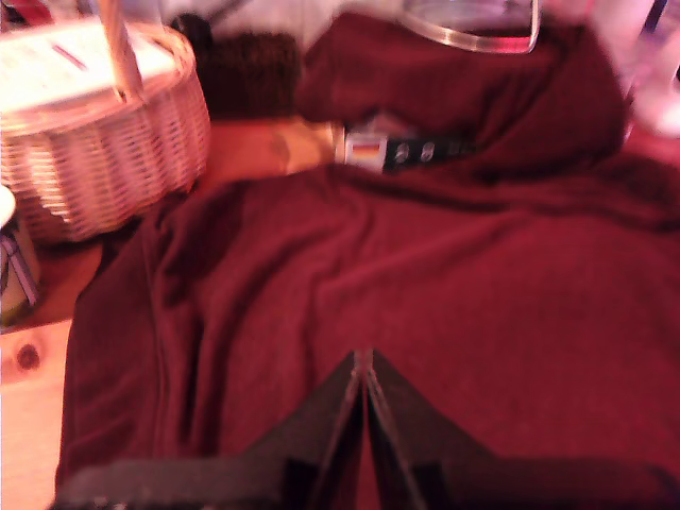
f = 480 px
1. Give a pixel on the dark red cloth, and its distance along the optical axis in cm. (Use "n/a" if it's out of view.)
(425, 275), 40 cm
